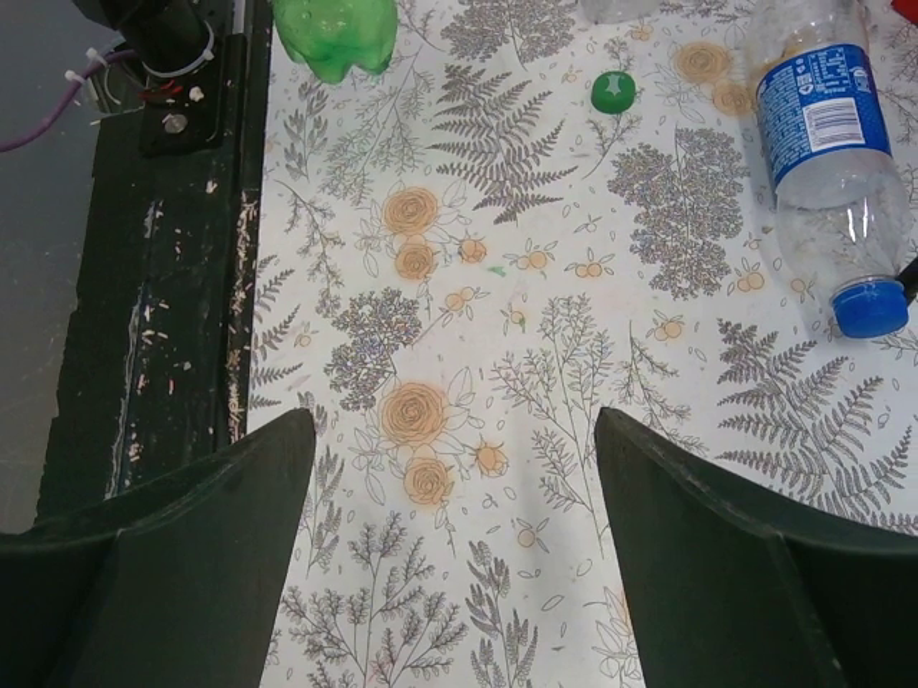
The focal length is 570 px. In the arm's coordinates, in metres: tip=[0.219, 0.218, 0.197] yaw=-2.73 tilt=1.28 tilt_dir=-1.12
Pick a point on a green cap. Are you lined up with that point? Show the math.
Green cap: at (613, 86)
Going straight down, the gripper lands at: (500, 510)
Gap right in the image ~ 0.087 m
Gap up in the image ~ 0.284 m
Image right, in the arm's axes = (cos(yaw), sin(yaw)) = (cos(-2.73), sin(-2.73)) = (-0.916, -0.400)
Image up, in the arm's axes = (-sin(yaw), cos(yaw)) = (0.400, -0.916)
Move = gap right * image right + gap up * image up = 0.087 * (-0.916, -0.400) + 0.284 * (0.400, -0.916) = (0.034, -0.295) m
Target = tip + move = (0.219, 0.218) + (0.034, -0.295) = (0.253, -0.077) m
Distance to move = sqrt(0.034**2 + (-0.295)**2) = 0.297 m
Lined up (within 0.02 m)? 0.297 >= 0.02, so no
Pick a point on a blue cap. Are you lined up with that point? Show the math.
Blue cap: at (871, 308)
Going straight down, the gripper lands at: (500, 510)
Gap right in the image ~ 0.192 m
Gap up in the image ~ 0.089 m
Image right, in the arm's axes = (cos(yaw), sin(yaw)) = (cos(-2.73), sin(-2.73)) = (-0.916, -0.400)
Image up, in the arm's axes = (-sin(yaw), cos(yaw)) = (0.400, -0.916)
Move = gap right * image right + gap up * image up = 0.192 * (-0.916, -0.400) + 0.089 * (0.400, -0.916) = (-0.140, -0.158) m
Target = tip + move = (0.219, 0.218) + (-0.140, -0.158) = (0.079, 0.060) m
Distance to move = sqrt((-0.140)**2 + (-0.158)**2) = 0.211 m
Lined up (within 0.02 m)? 0.211 >= 0.02, so no
